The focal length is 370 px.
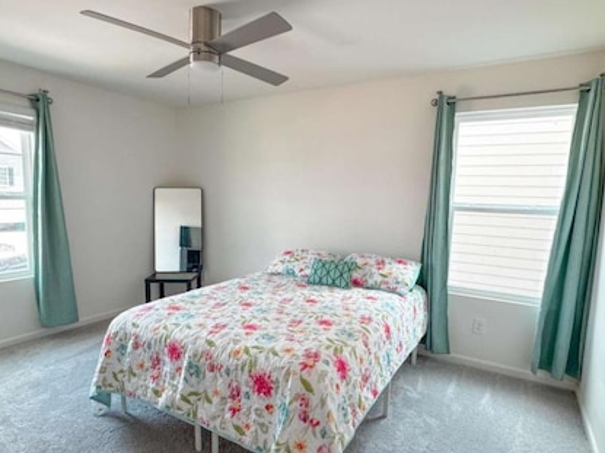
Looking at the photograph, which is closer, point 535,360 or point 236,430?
point 236,430

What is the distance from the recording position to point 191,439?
6.68ft

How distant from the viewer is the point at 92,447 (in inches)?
76.0

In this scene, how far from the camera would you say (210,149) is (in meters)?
4.30

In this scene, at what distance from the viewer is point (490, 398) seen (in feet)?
8.38

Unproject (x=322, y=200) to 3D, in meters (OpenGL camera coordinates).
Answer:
(0.20, 0.25, -3.65)

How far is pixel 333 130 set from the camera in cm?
356

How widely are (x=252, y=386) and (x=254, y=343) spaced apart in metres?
0.21

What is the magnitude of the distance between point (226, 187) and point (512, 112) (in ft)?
9.30

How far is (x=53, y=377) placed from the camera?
2624 millimetres

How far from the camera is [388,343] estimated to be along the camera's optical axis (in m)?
2.23

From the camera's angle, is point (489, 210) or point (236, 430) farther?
point (489, 210)

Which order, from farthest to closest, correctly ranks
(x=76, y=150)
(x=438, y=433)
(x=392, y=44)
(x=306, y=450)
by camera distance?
(x=76, y=150)
(x=392, y=44)
(x=438, y=433)
(x=306, y=450)

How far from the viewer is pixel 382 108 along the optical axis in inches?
131

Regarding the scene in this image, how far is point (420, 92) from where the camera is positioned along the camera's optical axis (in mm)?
3156

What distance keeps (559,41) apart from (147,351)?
10.4 ft

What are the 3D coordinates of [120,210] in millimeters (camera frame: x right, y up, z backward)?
(-1986, 168, -3997)

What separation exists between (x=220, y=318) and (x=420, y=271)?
5.85 ft

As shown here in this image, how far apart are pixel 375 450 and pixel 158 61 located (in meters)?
3.13

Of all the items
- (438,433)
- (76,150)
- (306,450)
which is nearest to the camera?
(306,450)

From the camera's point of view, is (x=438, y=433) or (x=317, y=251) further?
(x=317, y=251)

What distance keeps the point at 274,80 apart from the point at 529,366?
2796 mm

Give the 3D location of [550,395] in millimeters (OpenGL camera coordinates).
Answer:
(1770, -1214, -2622)
